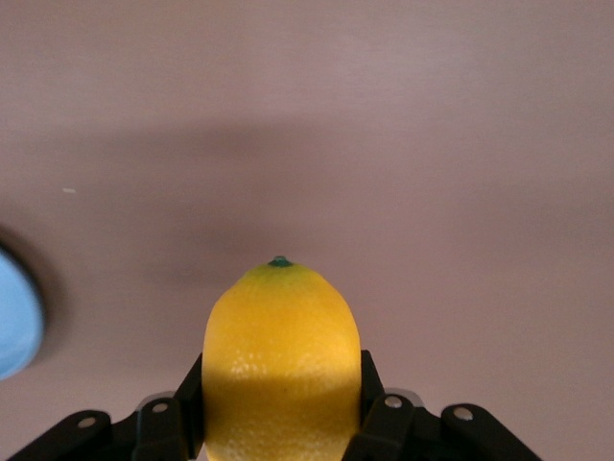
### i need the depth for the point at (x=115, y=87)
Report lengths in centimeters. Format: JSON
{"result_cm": 34.7}

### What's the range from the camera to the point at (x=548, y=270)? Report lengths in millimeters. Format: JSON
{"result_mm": 400}

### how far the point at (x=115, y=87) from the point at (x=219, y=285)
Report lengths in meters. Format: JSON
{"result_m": 0.222}

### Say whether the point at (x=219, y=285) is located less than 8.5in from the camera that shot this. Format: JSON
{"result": false}

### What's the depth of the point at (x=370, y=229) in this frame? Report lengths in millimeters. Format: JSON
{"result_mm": 388}

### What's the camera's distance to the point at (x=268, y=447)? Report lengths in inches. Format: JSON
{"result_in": 4.4}

